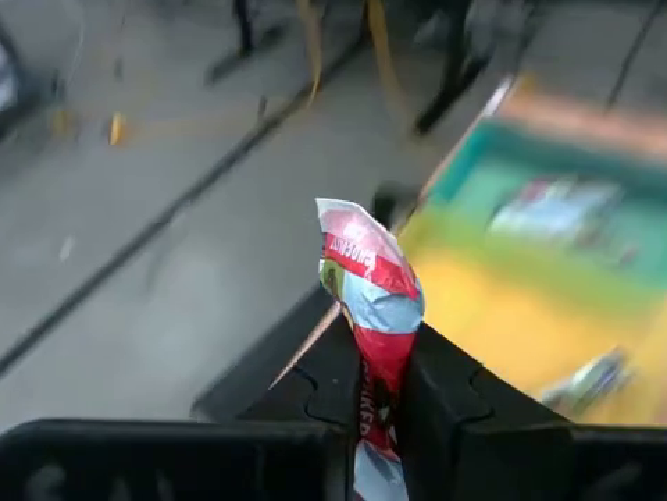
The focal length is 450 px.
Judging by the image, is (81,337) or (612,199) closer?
(612,199)

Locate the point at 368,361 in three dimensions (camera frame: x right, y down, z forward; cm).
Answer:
(0.6, 2.1, 8.4)

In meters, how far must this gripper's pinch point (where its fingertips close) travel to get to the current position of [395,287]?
0.031

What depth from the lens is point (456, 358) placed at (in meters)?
0.078

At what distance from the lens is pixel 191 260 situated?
5.678 feet

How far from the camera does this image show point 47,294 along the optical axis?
1.681m

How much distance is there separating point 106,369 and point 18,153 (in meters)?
1.627

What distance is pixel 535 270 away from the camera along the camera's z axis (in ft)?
1.611

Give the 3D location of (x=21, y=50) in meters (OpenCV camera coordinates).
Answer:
(-2.238, -1.430, 3.106)

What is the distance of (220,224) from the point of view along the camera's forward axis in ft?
6.078

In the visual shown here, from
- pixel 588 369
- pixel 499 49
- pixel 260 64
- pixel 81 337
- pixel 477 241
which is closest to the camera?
pixel 588 369

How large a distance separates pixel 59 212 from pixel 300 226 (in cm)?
115.4

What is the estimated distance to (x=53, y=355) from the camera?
4.898 ft

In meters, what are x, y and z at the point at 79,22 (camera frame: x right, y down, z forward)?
(-2.081, -1.862, 3.579)

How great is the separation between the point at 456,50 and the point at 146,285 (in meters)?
1.726

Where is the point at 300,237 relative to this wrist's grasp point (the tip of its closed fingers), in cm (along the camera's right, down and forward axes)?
(-13.5, -7.1, 164.9)

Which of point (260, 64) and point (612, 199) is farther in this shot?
point (260, 64)

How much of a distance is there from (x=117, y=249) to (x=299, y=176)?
0.831 metres

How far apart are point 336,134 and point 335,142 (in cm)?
6.6

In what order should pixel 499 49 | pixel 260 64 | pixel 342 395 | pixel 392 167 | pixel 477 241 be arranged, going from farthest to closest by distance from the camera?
pixel 260 64
pixel 499 49
pixel 392 167
pixel 477 241
pixel 342 395

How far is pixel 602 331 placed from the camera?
0.459 meters

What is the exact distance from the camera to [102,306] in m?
1.620

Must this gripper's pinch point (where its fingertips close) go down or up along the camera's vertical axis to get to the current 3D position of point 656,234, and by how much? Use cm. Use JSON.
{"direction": "up", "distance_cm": 3.8}

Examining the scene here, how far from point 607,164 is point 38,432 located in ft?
2.126

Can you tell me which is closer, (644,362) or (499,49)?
(644,362)

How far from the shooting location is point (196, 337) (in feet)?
4.918

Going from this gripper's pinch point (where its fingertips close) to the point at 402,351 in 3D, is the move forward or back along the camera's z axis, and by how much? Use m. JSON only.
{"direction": "back", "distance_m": 0.029}
